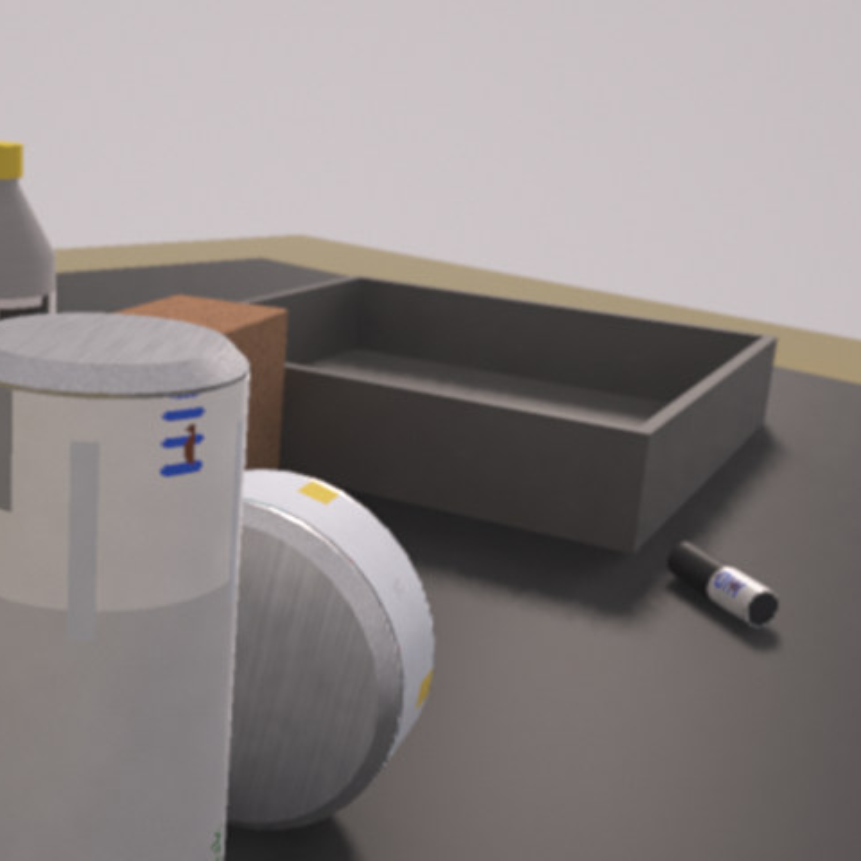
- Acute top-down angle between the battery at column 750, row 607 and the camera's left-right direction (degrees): 67°
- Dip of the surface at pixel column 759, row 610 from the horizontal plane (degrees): 90°
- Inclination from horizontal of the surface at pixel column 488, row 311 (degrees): 90°
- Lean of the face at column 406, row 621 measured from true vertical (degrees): 24°
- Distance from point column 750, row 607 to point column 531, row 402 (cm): 31.2cm
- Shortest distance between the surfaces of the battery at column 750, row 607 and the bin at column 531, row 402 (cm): 2.4cm
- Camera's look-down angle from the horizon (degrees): 15°
